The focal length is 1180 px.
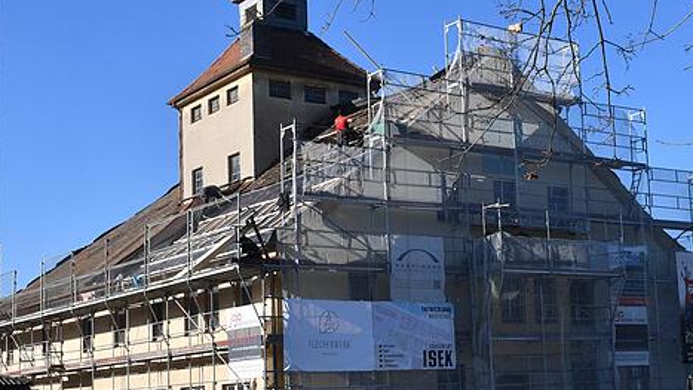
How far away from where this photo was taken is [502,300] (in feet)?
111

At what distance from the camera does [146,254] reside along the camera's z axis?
116 feet

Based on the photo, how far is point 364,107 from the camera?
4107 centimetres

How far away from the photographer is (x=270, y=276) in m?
31.3

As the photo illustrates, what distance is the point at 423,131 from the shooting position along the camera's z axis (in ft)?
114

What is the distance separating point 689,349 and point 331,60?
1644 centimetres

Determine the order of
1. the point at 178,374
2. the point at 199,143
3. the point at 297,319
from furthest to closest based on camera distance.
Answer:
the point at 199,143, the point at 178,374, the point at 297,319

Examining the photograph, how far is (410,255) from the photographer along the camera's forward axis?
32.5m

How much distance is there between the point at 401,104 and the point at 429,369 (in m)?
7.79

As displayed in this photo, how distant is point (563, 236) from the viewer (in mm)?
37104

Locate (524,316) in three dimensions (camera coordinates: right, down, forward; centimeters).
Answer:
(520, 356, 3440)

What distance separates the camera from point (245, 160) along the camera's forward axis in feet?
134

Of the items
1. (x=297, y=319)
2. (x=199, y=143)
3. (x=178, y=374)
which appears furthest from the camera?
(x=199, y=143)

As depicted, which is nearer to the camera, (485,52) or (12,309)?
(485,52)

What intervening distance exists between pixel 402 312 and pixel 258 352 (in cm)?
399

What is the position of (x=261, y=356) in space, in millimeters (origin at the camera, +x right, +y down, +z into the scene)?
(-2113, 4055, 29920)

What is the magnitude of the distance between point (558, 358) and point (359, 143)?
863cm

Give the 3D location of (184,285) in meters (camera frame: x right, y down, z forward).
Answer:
(-4.52, 2.54, 33.57)

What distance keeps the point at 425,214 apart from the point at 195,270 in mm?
6851

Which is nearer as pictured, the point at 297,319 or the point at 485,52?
the point at 297,319

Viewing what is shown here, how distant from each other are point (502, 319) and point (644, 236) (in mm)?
7429

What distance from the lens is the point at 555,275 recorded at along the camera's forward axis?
34.2 metres

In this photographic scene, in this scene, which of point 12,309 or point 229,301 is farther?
point 12,309
